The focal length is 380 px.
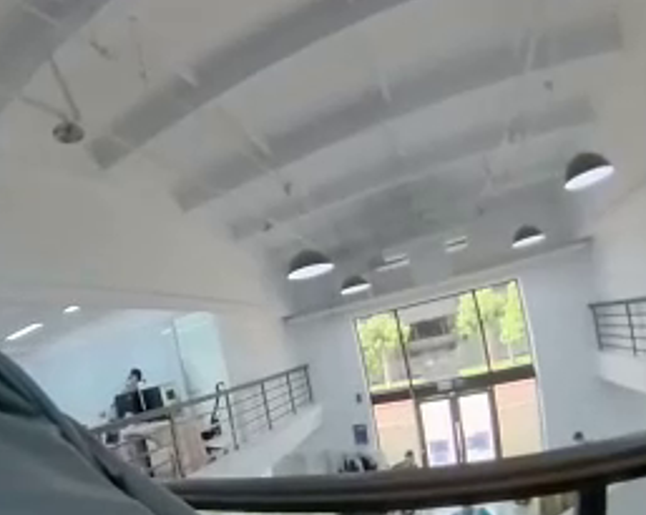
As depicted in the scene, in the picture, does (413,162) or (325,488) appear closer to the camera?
(325,488)

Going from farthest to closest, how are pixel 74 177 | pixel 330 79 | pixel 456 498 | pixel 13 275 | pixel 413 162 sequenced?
1. pixel 413 162
2. pixel 330 79
3. pixel 74 177
4. pixel 13 275
5. pixel 456 498

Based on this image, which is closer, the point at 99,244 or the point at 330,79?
the point at 99,244

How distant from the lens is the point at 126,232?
369.8 centimetres

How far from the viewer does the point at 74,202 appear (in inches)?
122.17

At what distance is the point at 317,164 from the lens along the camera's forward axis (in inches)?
199.44

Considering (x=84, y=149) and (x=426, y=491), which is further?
(x=84, y=149)

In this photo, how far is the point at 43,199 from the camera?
2.750m

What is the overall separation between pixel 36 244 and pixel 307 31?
9.151 feet

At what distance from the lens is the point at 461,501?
0.684 meters

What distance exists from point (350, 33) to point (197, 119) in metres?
1.584

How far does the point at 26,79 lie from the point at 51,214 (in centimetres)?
127.4

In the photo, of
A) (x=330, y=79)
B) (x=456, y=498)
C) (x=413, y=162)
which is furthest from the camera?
(x=413, y=162)

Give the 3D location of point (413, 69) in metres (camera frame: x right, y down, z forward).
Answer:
(0.988, -1.898, 4.061)

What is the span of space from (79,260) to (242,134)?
7.286 feet

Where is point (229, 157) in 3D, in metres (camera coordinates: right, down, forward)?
(-1.032, -1.215, 4.506)

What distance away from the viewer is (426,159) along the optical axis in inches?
213.20

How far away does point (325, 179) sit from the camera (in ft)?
18.086

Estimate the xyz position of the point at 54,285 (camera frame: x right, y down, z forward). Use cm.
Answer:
(-213.3, 13.5, 255.5)

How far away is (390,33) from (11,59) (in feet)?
9.966

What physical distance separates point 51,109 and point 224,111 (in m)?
2.072

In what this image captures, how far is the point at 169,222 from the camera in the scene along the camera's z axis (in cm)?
452.9

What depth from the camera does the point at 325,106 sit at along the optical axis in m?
4.254
